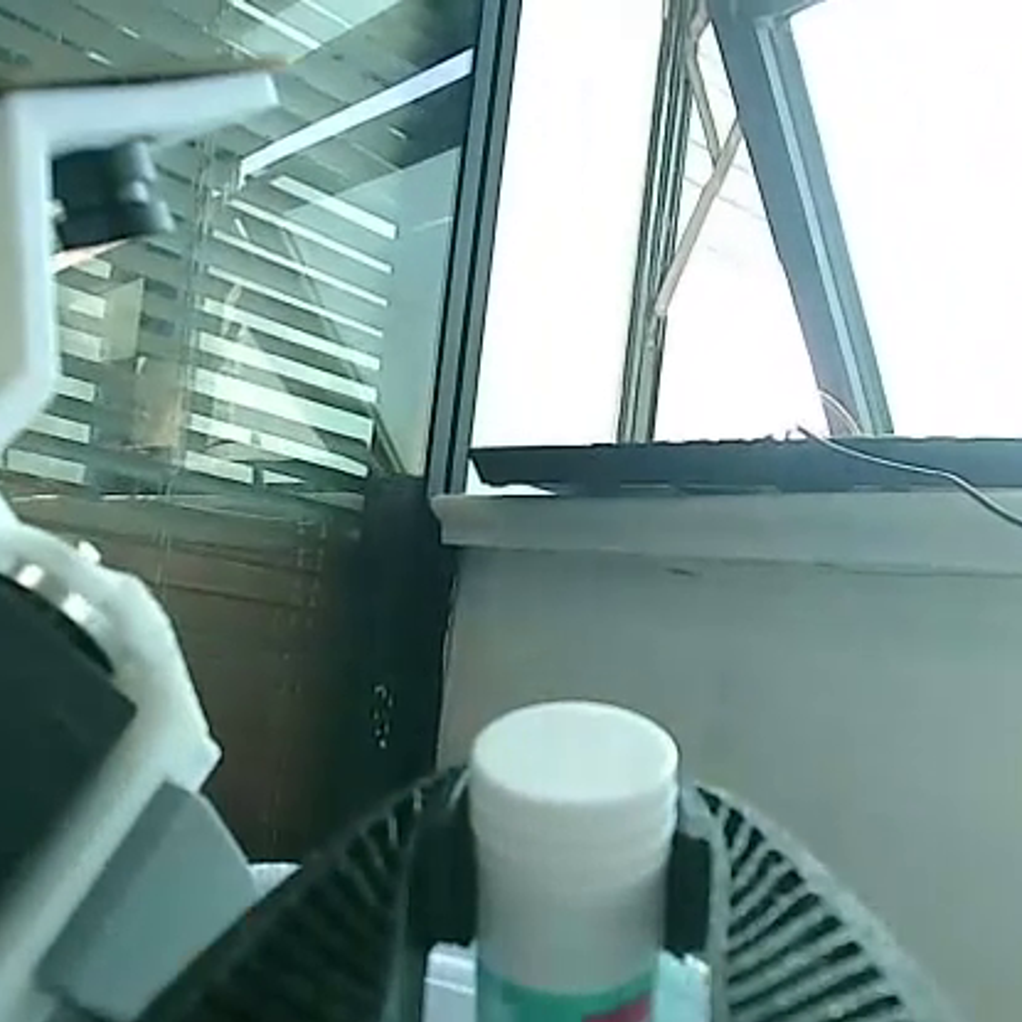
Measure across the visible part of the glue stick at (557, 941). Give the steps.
Actual size: about 2.0 cm
Endpoints: (476, 941), (661, 941)
Size in pixels = 661 - 476 = 185 px
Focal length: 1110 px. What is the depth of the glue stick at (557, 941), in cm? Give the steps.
Depth = focal length * actual size / size in pixels = 1110 * 2.0 / 185 = 12.0 cm
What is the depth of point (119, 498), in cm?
62.8
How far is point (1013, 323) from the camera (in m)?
0.885
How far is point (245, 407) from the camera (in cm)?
67.6
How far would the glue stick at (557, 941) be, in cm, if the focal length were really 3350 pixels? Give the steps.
Depth = focal length * actual size / size in pixels = 3350 * 2.0 / 185 = 36.2 cm
